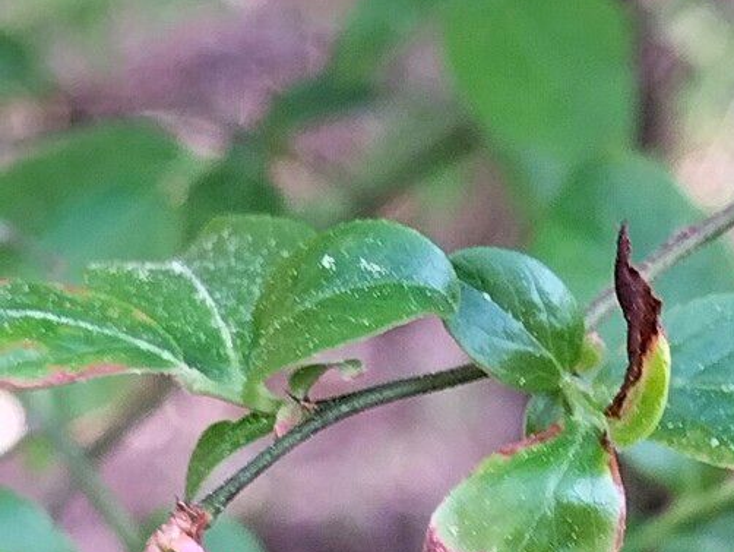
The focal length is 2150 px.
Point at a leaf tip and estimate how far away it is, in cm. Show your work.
Pixel: (641, 355)
Opposite edges: (623, 223), (641, 437)
Apparent size = √((641 − 623)² + (437 − 223)²) = 215 px
Real size ≈ 1.2 cm
Distance = focal length × real size / apparent size = 2150 × 1.2 / 215 = 12.0 cm
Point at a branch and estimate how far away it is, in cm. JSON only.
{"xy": [600, 309], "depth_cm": 13.1}
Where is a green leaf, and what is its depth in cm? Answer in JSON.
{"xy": [527, 546], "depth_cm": 12.3}
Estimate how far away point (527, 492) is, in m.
0.123
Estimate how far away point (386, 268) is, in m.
0.122
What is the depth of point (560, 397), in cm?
13.2
